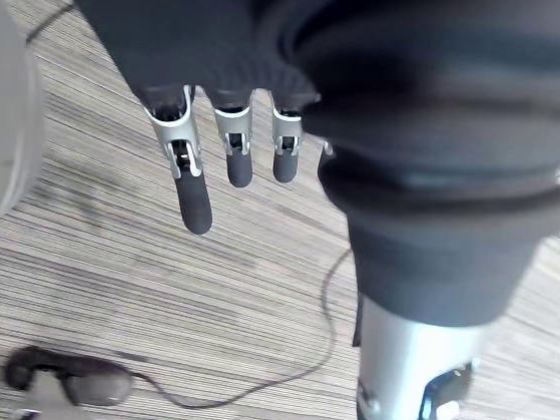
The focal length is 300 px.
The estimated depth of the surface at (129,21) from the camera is 2.8 inches.
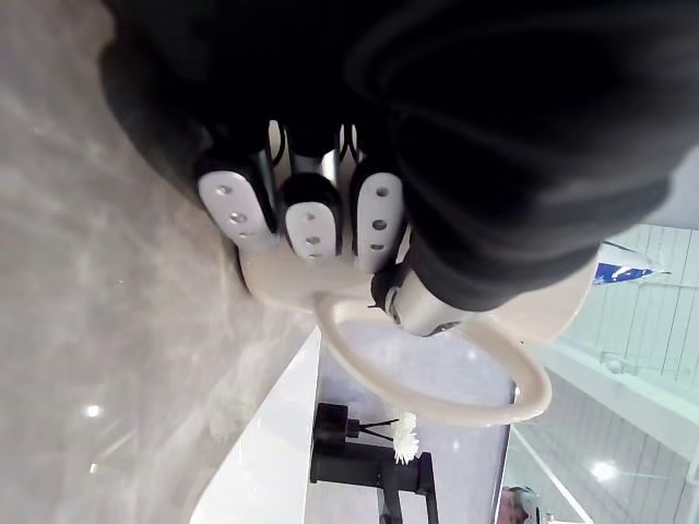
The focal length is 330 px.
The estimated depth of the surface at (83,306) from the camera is 3.0 inches.
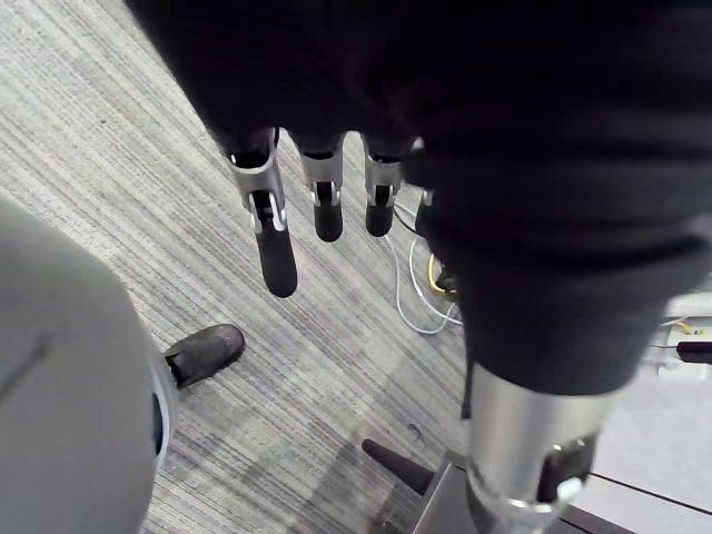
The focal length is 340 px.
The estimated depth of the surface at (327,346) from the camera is 26.1 inches.
